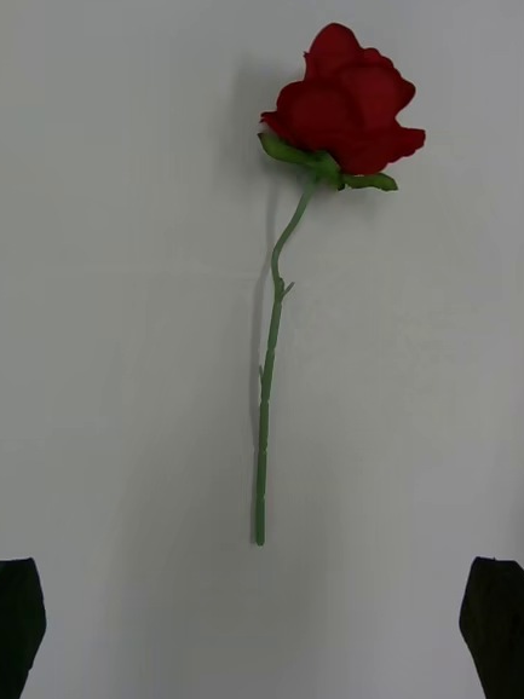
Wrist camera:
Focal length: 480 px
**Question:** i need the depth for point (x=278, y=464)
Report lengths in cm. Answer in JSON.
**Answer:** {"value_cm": 31.7}

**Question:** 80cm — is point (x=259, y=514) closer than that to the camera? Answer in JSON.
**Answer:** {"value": true}

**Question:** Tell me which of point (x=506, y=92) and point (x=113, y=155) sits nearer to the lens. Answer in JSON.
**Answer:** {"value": "point (x=113, y=155)"}

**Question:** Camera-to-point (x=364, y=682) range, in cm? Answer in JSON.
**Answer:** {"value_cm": 36.1}

